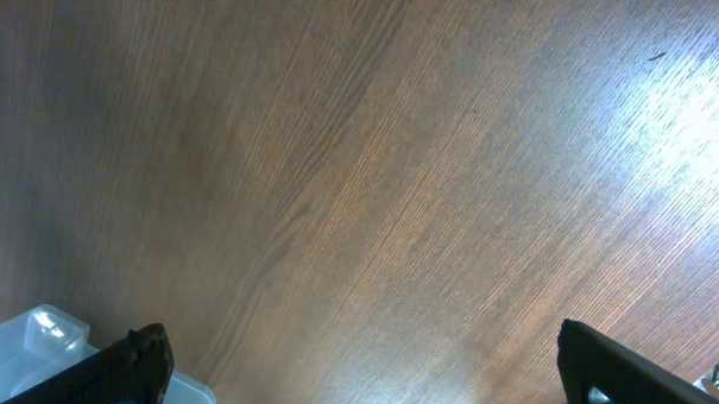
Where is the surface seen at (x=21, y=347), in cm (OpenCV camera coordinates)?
(-40.8, 17.6, 45.6)

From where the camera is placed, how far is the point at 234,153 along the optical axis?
344 mm

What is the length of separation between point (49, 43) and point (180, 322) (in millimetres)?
296

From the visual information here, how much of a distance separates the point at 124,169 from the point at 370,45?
0.856 ft

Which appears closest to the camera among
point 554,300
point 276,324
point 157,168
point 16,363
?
point 554,300

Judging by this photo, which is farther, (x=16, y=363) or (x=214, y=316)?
(x=16, y=363)

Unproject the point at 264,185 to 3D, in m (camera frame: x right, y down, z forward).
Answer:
(-0.086, -0.014, 0.349)

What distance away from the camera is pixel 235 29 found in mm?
310

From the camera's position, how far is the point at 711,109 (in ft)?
0.905

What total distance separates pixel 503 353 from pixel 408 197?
0.177 m

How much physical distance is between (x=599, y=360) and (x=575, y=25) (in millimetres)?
272

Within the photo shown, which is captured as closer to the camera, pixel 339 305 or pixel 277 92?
pixel 277 92

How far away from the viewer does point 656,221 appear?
0.305 meters

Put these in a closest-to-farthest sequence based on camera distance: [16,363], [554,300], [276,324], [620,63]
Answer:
[620,63] < [554,300] < [276,324] < [16,363]

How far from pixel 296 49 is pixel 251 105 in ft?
0.200

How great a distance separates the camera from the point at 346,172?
0.333 metres

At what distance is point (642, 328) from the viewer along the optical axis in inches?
13.14

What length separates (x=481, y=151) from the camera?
12.18 inches

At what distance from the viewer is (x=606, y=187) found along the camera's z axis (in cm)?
30.3

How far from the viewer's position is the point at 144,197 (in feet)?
1.226

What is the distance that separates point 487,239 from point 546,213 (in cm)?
5.1

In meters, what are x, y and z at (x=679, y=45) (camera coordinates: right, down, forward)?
(0.221, -0.108, 0.267)

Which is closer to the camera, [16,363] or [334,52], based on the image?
[334,52]
